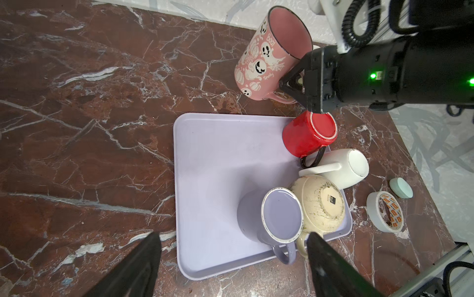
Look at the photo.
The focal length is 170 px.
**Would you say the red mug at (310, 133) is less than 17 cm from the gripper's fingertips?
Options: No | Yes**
No

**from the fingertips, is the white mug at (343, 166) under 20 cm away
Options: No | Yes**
No

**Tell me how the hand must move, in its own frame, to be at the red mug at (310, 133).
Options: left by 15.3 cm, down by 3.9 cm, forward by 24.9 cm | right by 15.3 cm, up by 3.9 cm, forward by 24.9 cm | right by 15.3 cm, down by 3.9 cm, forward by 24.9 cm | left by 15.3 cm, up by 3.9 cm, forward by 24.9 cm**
right by 15.3 cm, down by 3.9 cm, forward by 24.9 cm

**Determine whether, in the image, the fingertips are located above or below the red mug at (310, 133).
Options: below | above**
below

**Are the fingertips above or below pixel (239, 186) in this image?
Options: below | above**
below

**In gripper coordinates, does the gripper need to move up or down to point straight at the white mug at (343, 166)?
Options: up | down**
down

